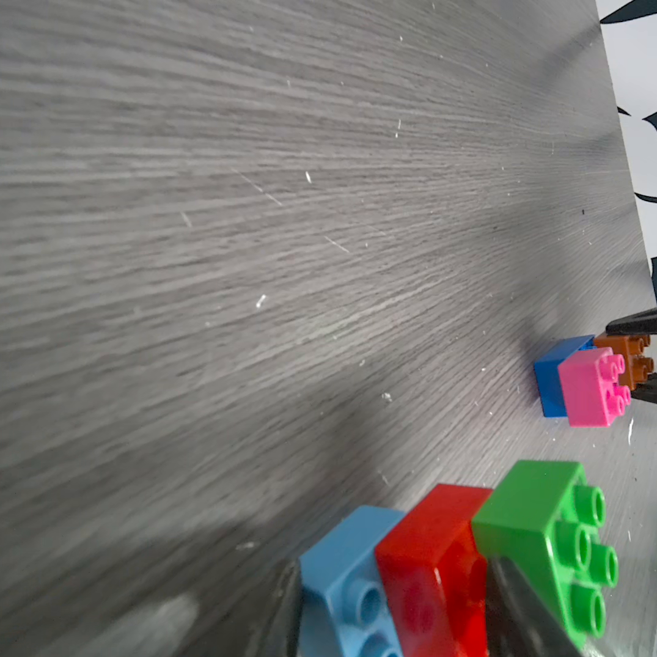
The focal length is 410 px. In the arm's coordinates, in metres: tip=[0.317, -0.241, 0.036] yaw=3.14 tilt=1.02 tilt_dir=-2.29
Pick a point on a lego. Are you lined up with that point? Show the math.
Lego: pixel (432, 566)
Spot straight below the gripper: (379, 588)
Gap right in the image ≈ -0.003 m
Gap up in the image ≈ 0.007 m
Image right, in the arm's axes = (cos(yaw), sin(yaw)) = (cos(3.14), sin(3.14)) = (-1.000, 0.002)
Image up, in the arm's axes = (-sin(yaw), cos(yaw)) = (-0.002, -1.000)
Move = gap right × image right + gap up × image up = -0.003 × (-1.000, 0.002) + 0.007 × (-0.002, -1.000) = (0.003, -0.007) m
New position = tip + move = (0.317, -0.241) + (0.003, -0.007) = (0.320, -0.248) m
Length of the move = √(0.003² + (-0.007)²) = 0.008 m
Lined up (within 0.02 m)? 0.008 < 0.02, so yes
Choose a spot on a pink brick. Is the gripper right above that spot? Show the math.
Pink brick: pixel (595, 395)
Spot straight below the gripper: (379, 588)
Gap right in the image ≈ 0.139 m
Gap up in the image ≈ 0.055 m
Image right, in the arm's axes = (cos(yaw), sin(yaw)) = (cos(3.14), sin(3.14)) = (-1.000, 0.002)
Image up, in the arm's axes = (-sin(yaw), cos(yaw)) = (-0.002, -1.000)
Move = gap right × image right + gap up × image up = 0.139 × (-1.000, 0.002) + 0.055 × (-0.002, -1.000) = (-0.139, -0.055) m
New position = tip + move = (0.317, -0.241) + (-0.139, -0.055) = (0.178, -0.296) m
Length of the move = √((-0.139)² + (-0.055)²) = 0.149 m
Lined up (within 0.02 m)? 0.149 ≥ 0.02, so no
